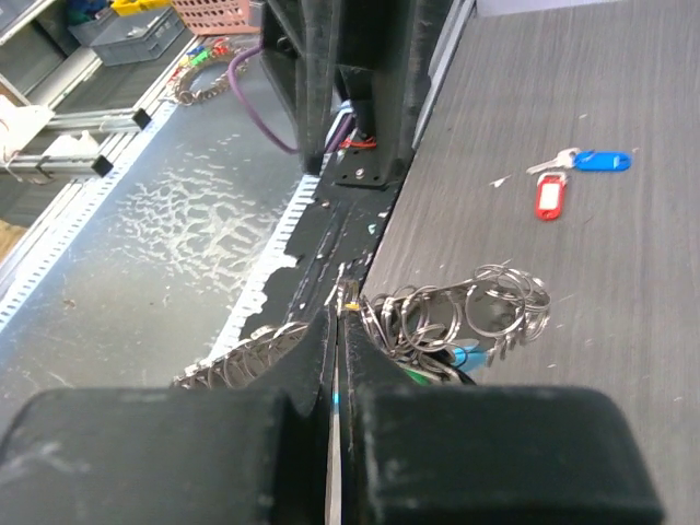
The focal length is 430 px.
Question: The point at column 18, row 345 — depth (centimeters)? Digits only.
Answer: 52.8

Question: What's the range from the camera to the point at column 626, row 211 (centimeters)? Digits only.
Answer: 37.6

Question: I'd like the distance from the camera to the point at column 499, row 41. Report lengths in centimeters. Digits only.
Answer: 57.2

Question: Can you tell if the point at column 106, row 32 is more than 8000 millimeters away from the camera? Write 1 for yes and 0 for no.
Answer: 0

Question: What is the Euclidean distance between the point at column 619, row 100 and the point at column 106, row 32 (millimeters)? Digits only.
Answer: 3853

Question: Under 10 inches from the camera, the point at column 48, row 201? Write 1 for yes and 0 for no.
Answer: 0

